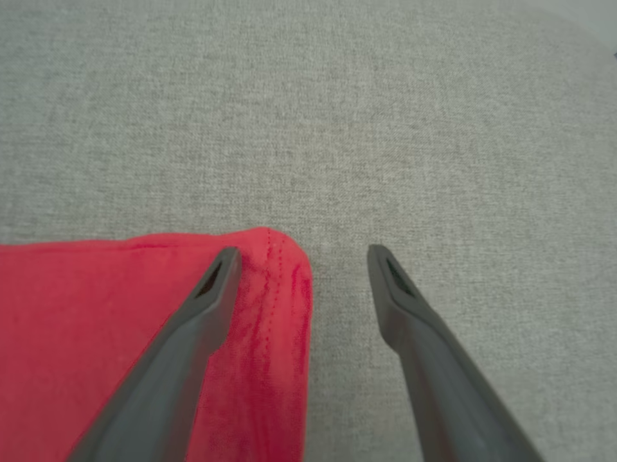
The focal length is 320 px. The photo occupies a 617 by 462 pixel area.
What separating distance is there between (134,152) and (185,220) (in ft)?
0.112

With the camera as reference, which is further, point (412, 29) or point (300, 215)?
point (412, 29)

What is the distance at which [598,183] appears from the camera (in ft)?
0.562

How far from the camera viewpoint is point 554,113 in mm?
179

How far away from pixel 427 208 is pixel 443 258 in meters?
0.023

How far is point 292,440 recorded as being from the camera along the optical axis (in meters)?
0.103

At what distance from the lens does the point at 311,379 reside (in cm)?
10.9

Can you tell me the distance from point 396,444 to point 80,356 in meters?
0.109

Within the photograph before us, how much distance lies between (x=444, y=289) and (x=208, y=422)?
99 mm

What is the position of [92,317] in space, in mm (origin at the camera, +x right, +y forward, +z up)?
(-71, 99, -29)

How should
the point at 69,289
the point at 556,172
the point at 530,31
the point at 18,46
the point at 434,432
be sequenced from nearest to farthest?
the point at 434,432, the point at 69,289, the point at 18,46, the point at 556,172, the point at 530,31

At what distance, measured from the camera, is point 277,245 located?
0.387 feet

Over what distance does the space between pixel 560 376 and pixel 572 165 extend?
0.107 meters

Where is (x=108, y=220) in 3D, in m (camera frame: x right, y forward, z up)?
(-0.071, 0.107, 0.004)

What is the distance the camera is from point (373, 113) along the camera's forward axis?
0.148 metres

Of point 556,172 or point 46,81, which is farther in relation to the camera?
point 556,172

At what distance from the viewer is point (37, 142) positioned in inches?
4.31

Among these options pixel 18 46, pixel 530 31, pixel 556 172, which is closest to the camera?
pixel 18 46

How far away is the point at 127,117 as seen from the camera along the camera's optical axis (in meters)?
0.120

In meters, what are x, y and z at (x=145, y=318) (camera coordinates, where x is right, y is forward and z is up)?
(-0.054, 0.102, -0.029)

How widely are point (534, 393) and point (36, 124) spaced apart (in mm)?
221

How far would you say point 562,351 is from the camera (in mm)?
136

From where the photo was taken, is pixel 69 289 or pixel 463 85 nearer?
pixel 69 289
